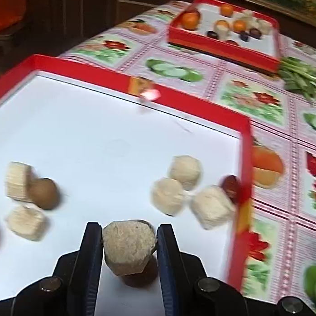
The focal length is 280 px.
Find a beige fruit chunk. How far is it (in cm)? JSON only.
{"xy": [129, 246], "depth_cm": 11.9}
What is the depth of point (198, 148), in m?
0.249
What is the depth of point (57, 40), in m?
1.153
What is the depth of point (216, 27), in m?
0.434
